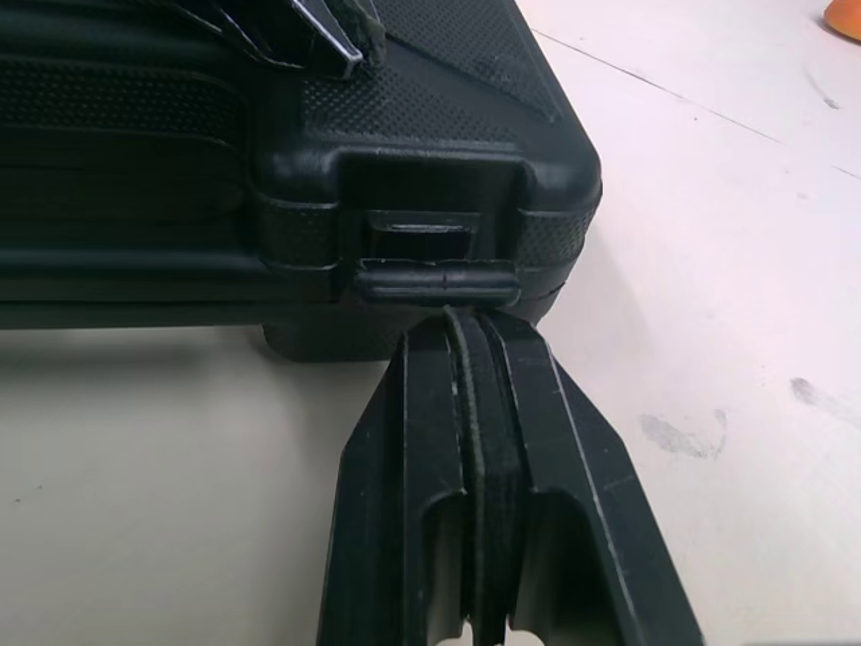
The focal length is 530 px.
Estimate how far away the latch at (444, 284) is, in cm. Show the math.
Physical span ~ 2.8 cm
Endpoints: (353, 283), (519, 285)
Apparent span = sqrt((519 - 353)**2 + (285 - 283)**2) = 166 px
Distance = focal length * physical span / apparent span = 530 * 2.8 / 166 = 8.9 cm
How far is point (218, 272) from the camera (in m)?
0.09
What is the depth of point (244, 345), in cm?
11.8
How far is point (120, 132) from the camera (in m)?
0.08
